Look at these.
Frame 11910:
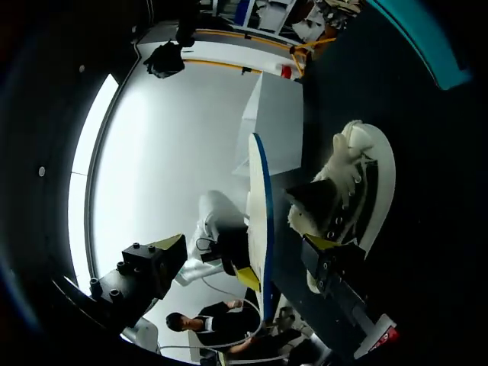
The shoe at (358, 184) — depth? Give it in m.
0.152
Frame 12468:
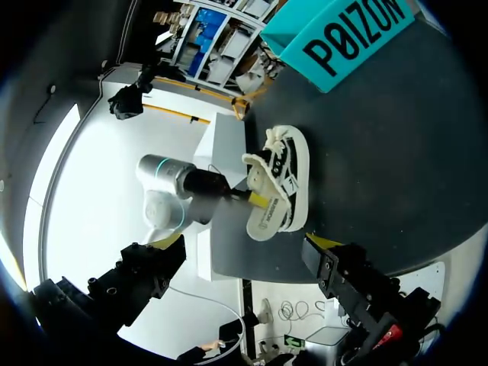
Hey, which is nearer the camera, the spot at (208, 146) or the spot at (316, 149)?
spot at (316, 149)
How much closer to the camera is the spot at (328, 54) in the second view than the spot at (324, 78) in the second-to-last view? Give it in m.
0.099
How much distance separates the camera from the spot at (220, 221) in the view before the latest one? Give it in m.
0.328
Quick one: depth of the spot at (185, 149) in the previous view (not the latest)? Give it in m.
1.565
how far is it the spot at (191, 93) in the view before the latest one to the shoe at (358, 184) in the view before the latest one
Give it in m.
1.927
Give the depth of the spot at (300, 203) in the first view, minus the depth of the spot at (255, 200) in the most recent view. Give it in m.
-0.161
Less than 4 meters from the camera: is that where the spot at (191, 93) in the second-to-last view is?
yes
